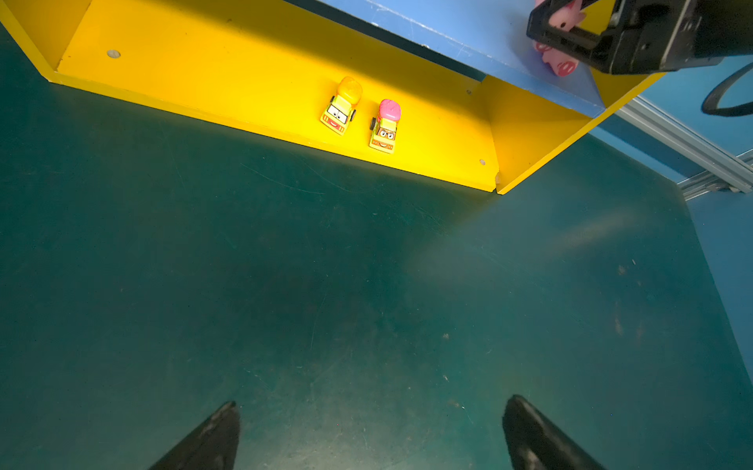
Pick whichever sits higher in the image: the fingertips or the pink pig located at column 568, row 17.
The pink pig located at column 568, row 17
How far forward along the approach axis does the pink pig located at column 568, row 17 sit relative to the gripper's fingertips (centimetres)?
~16.8 cm
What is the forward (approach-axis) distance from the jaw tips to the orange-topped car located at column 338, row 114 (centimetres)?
~25.2 cm
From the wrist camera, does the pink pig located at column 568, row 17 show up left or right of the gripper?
Right
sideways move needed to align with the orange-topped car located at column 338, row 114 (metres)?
Left: 0.030 m
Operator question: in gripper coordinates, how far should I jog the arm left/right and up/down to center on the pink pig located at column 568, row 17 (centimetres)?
Right: 13.8 cm and up: 14.5 cm
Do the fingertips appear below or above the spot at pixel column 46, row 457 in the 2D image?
Above
